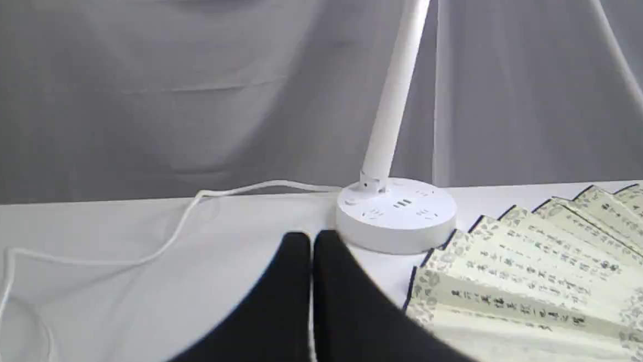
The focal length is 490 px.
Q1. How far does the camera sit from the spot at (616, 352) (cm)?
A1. 41.9 cm

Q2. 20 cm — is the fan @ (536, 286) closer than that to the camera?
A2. No

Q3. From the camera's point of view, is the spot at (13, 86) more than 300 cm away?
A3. No

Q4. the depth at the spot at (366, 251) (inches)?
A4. 22.2 in

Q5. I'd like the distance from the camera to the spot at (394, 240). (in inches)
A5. 21.7 in

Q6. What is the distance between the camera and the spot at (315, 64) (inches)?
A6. 54.6 in

